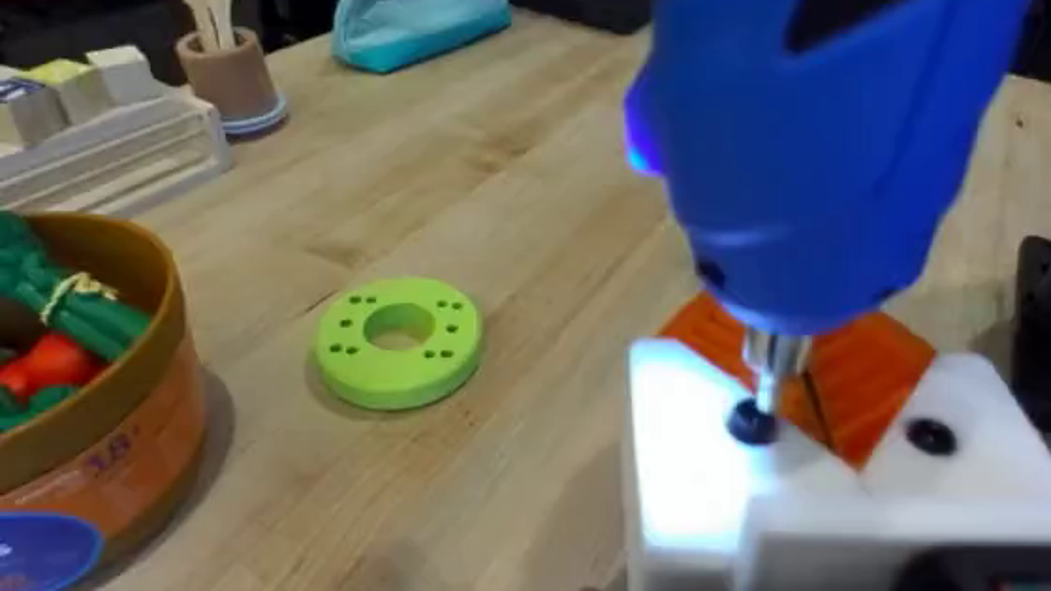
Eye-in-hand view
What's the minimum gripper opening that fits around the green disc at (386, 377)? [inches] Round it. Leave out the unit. 3
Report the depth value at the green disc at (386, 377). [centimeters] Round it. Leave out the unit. 34
